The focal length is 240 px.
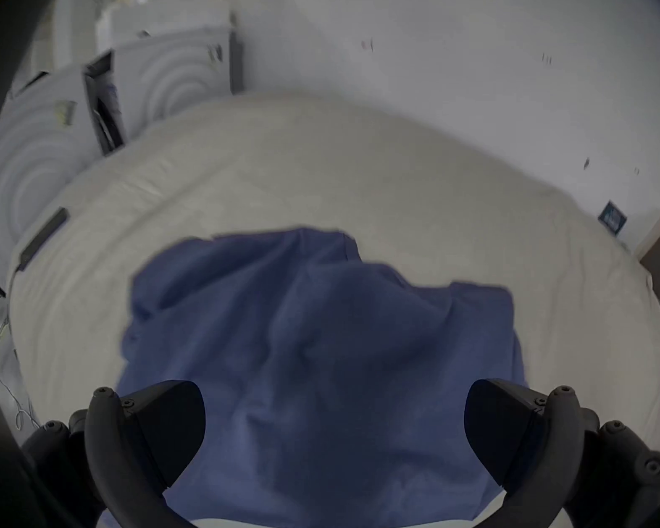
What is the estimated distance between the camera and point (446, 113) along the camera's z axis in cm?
69.6

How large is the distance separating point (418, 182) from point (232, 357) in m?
0.390

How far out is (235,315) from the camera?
0.187 meters

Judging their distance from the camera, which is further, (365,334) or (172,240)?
(172,240)

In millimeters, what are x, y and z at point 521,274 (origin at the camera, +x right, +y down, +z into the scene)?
(283, 15, 278)

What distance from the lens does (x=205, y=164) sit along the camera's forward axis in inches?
14.49

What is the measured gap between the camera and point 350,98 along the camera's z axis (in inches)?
32.04

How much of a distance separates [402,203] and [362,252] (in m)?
0.128

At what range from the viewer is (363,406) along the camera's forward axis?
0.167m

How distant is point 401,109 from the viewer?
0.764 meters

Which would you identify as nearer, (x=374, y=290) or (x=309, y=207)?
(x=374, y=290)

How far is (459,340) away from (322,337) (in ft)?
0.406

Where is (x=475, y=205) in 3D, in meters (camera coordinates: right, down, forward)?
(0.265, -0.107, 0.374)

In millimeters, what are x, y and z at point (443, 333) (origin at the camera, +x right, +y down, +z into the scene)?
(103, 63, 194)

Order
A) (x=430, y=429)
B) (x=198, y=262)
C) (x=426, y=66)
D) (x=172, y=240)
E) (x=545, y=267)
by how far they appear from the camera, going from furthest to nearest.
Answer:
(x=426, y=66) → (x=545, y=267) → (x=172, y=240) → (x=198, y=262) → (x=430, y=429)

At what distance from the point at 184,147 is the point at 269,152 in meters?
0.208

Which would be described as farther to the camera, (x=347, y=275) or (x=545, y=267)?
(x=545, y=267)

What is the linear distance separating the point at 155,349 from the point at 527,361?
0.369 metres

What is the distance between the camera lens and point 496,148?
685 millimetres

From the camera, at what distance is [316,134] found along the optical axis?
1.592 feet

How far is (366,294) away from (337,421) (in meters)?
0.114

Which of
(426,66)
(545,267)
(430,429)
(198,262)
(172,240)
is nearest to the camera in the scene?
(430,429)

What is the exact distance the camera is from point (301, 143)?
441mm
